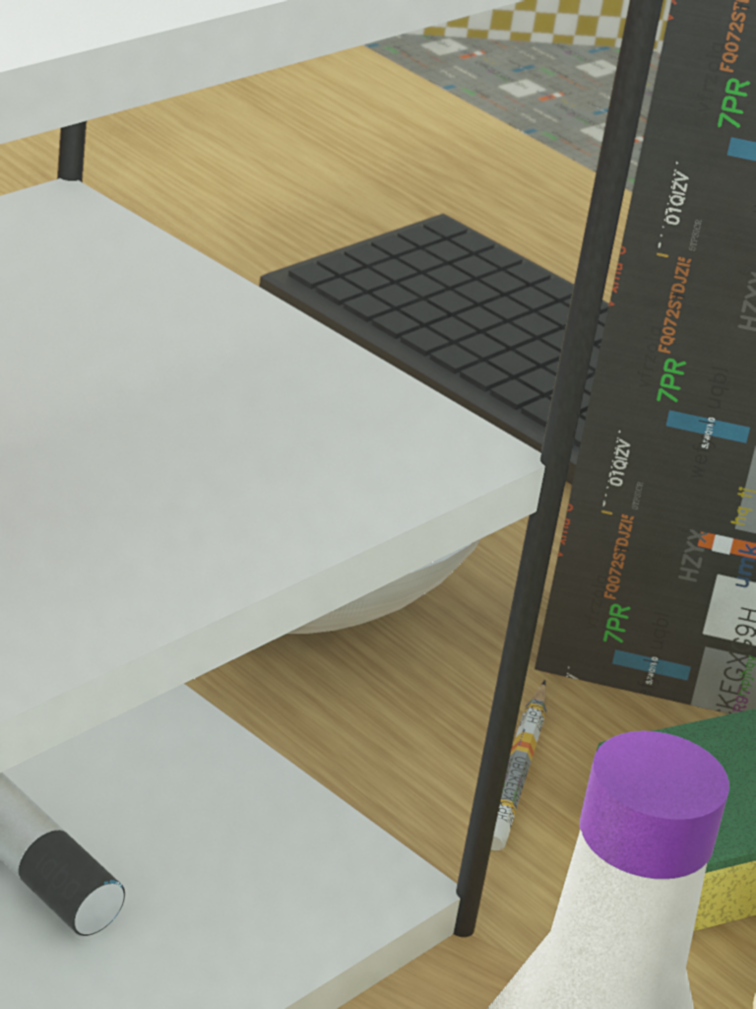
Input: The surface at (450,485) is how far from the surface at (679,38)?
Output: 20.0 cm
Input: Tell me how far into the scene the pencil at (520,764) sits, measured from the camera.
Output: 89.2 cm
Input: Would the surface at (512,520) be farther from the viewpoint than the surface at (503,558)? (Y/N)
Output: N
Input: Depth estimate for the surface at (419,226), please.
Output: 123.4 cm
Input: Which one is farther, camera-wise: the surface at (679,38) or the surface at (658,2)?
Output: The surface at (679,38)
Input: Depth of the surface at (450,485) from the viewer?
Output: 70.5 cm
